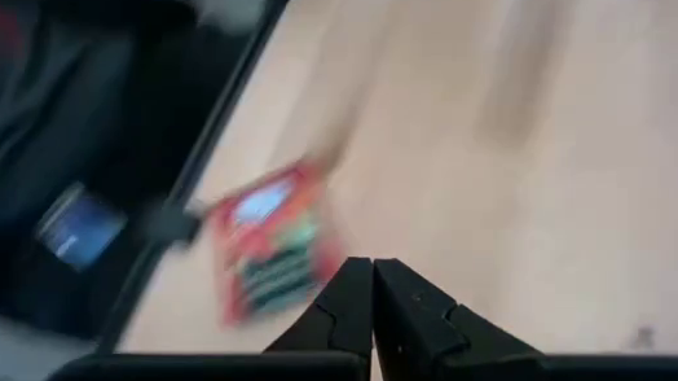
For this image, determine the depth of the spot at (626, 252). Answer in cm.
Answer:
16.5 cm
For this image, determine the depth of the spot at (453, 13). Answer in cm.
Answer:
25.4 cm
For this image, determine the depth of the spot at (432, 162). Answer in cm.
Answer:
21.4 cm
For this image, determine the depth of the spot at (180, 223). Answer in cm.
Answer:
25.3 cm
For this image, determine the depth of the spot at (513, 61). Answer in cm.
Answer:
22.3 cm
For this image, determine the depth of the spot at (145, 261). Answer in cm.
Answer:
25.8 cm
